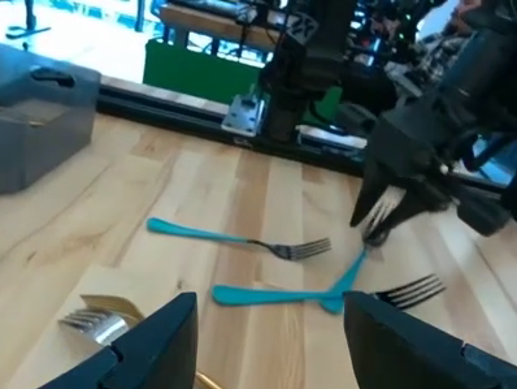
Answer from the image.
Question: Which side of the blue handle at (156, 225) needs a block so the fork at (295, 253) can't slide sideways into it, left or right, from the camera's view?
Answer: right

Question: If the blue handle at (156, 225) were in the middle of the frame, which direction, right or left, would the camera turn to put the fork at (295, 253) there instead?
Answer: right

